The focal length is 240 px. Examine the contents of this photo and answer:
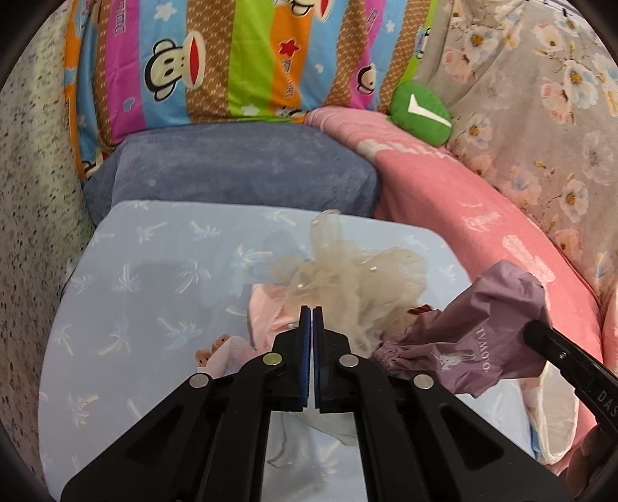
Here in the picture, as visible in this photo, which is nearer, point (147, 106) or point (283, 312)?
point (283, 312)

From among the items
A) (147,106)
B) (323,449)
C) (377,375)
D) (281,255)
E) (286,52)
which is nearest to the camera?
(377,375)

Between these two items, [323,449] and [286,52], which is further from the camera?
[286,52]

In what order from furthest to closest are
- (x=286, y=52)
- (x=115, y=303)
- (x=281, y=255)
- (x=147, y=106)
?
(x=286, y=52)
(x=147, y=106)
(x=281, y=255)
(x=115, y=303)

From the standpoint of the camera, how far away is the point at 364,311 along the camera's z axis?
0.719ft

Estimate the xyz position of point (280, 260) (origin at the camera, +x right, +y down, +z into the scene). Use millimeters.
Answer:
(-45, 10, 311)

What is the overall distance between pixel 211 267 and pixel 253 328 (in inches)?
4.55

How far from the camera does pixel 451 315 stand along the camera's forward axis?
0.487ft

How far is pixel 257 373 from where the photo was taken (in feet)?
0.22

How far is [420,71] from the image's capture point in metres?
0.87

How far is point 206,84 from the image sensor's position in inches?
20.40

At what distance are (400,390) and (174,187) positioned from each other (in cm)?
46.4

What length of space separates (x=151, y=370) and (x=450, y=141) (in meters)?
1.39

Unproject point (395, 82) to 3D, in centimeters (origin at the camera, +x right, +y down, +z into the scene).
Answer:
(39.2, -82.0, 88.4)

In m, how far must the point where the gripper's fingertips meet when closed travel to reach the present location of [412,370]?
0.09

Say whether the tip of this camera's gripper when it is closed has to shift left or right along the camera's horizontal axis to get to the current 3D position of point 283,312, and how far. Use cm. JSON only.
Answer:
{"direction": "left", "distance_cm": 2.6}

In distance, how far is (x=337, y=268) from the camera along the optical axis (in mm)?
214

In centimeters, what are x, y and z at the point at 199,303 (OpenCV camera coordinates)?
(-13.0, 5.8, 24.3)

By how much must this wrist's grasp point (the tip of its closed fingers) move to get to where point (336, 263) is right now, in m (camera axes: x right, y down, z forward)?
(0.020, -0.025, 0.085)

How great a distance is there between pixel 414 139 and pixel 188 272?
99.8 centimetres

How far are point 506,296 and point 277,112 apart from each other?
887mm

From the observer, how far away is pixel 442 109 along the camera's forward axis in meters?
0.93

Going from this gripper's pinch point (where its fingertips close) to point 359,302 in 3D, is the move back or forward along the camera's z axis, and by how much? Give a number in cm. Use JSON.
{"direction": "forward", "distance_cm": 8.0}

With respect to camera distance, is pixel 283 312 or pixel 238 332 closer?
pixel 283 312

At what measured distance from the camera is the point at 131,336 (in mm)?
188

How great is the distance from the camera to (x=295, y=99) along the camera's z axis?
739 millimetres

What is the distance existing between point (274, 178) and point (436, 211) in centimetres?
39.5
